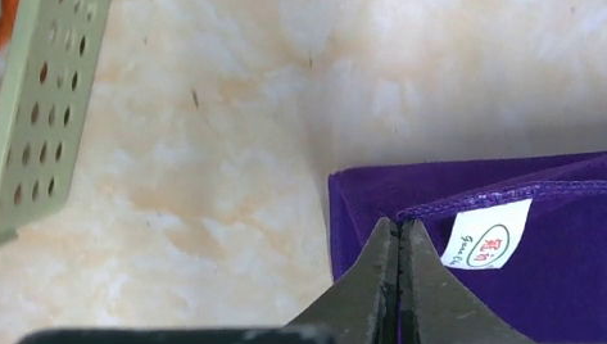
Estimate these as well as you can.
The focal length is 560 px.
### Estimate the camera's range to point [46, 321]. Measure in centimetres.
27.3

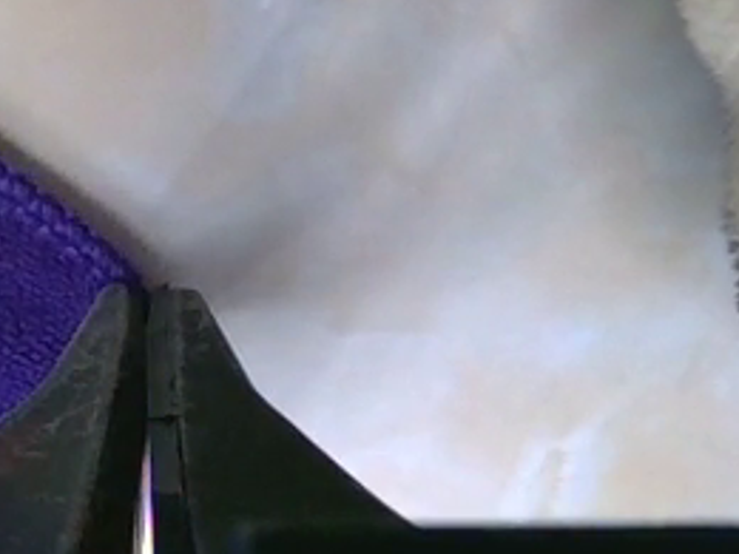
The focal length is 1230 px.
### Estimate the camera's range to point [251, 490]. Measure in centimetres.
8.7

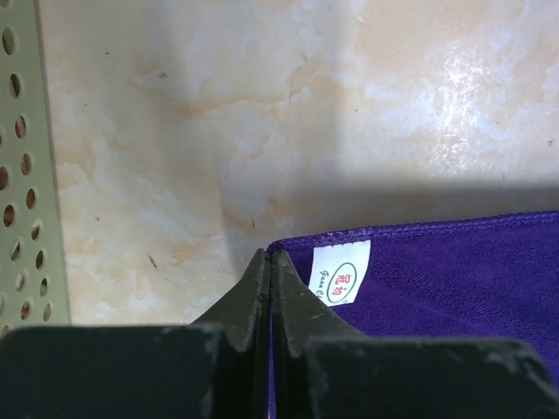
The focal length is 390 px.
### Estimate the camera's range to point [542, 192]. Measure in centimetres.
18.0

